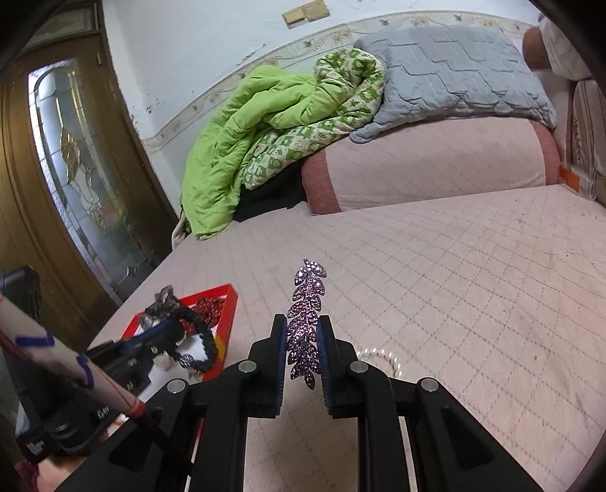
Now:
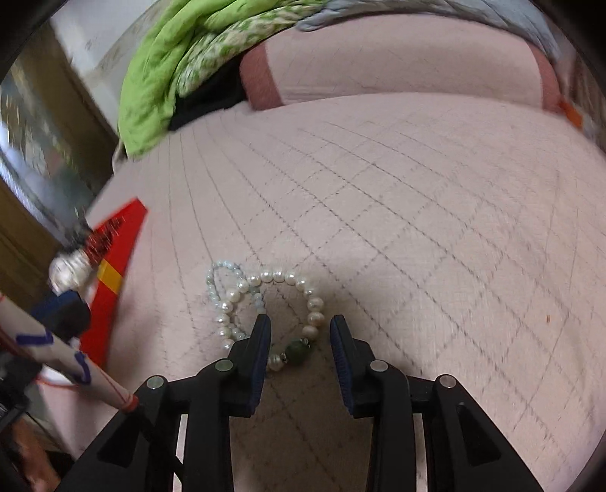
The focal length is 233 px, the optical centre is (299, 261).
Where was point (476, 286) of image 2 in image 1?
[488, 345]
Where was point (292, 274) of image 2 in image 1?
[381, 349]
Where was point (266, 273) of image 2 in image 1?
[363, 349]
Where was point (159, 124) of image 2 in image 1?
[226, 212]
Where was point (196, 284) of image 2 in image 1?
hidden
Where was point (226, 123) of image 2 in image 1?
[293, 224]
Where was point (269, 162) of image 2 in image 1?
[346, 269]
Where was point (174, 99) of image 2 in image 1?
[239, 190]
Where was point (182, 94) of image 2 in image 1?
[248, 186]
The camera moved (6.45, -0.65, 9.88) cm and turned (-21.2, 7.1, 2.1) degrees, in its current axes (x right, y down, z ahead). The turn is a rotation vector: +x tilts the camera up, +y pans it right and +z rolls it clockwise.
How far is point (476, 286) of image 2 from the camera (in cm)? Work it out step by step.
Match in image 1: (488, 345)
Lens distortion: too large to triangulate
Depth by eye ≈ 11.1 cm
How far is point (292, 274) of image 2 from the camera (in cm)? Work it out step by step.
Match in image 1: (381, 349)
Lens distortion: too large to triangulate
Depth by eye ≈ 15.6 cm
